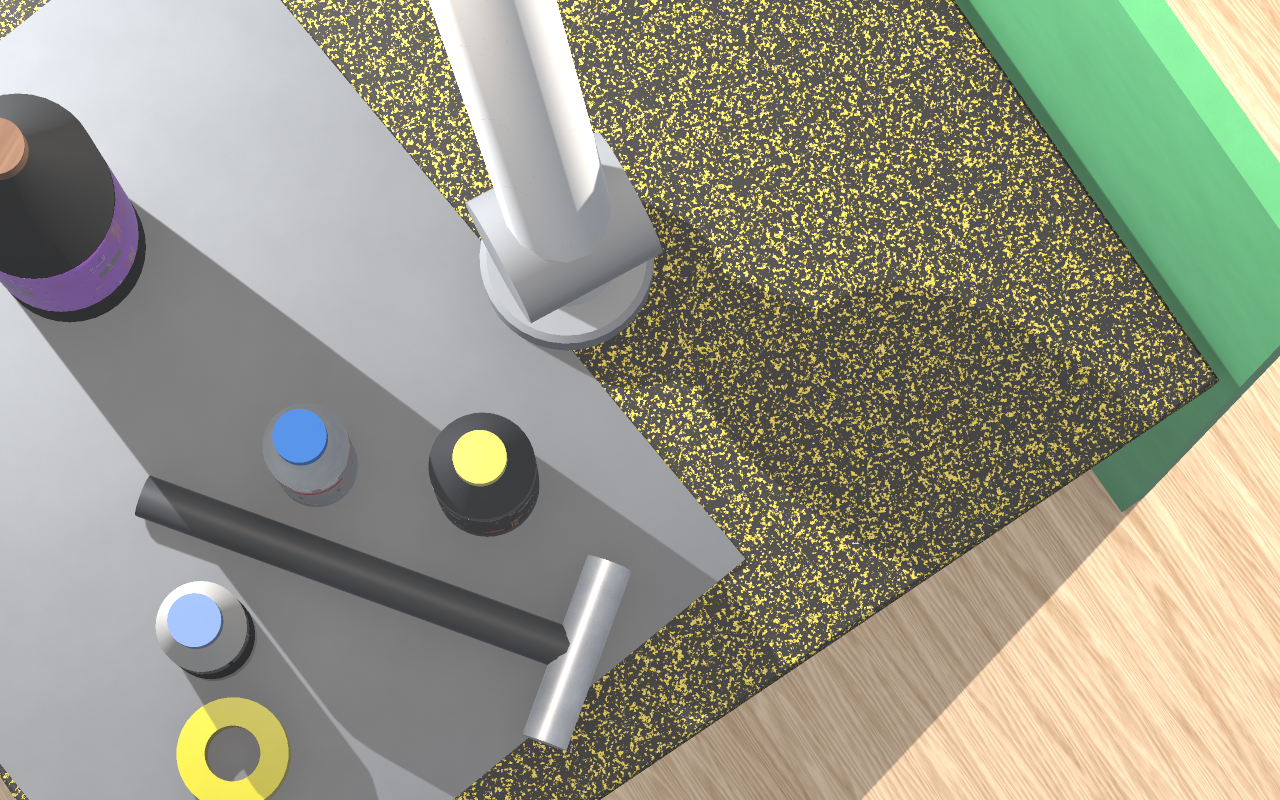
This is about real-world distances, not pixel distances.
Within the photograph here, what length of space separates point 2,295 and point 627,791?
2.625 feet

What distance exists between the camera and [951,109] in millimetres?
2649

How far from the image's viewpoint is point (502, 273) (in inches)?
99.10

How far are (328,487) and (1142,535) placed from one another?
0.917 m

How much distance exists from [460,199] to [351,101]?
0.087 metres

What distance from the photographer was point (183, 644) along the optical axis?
248.9 cm

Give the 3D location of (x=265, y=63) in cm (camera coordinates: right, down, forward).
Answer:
(-22.1, -19.8, 265.1)

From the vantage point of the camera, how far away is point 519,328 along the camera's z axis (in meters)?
2.598

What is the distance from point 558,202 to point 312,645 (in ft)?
1.188

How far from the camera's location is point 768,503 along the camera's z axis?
103.04 inches

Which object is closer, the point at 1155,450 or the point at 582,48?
the point at 582,48

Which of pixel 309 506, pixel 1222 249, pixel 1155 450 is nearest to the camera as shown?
pixel 1222 249

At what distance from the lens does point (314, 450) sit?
248.1cm

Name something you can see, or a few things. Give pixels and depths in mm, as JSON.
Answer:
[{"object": "bottle", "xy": [484, 474], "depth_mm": 2483}]

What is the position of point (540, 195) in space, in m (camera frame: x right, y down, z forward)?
(-0.052, -0.108, 2.367)

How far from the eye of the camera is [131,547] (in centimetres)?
261.2

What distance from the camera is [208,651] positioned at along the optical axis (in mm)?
2508

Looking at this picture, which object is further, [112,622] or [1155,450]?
[1155,450]
